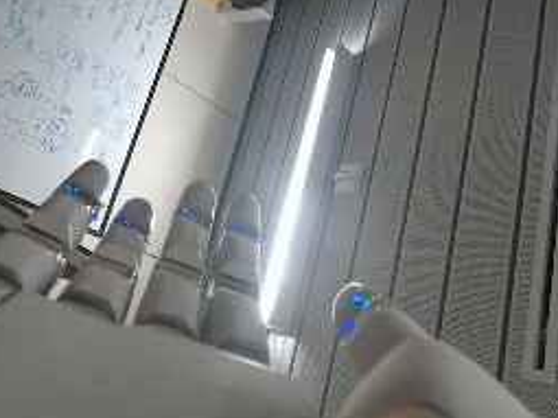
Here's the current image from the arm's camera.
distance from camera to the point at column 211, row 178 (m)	2.46
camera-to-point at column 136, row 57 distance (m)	2.01
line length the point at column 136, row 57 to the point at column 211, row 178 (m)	0.68
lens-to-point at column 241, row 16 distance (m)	2.43
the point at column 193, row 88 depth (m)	2.38
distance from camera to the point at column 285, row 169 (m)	2.20
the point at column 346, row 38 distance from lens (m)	2.21
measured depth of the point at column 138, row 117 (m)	2.03
